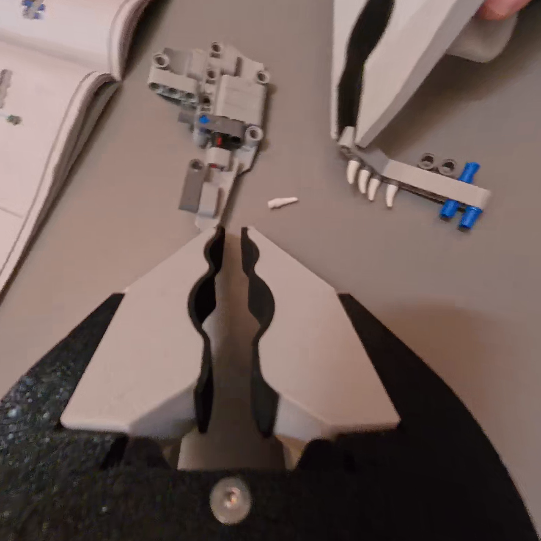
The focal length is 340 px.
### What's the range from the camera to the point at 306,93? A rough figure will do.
18 centimetres

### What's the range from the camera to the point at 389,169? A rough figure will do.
16 centimetres

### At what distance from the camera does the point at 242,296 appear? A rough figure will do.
15 centimetres

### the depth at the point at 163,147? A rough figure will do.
17 centimetres

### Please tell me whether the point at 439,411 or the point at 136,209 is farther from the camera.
the point at 136,209

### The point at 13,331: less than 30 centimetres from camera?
yep

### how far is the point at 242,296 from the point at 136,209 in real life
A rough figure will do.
7 centimetres

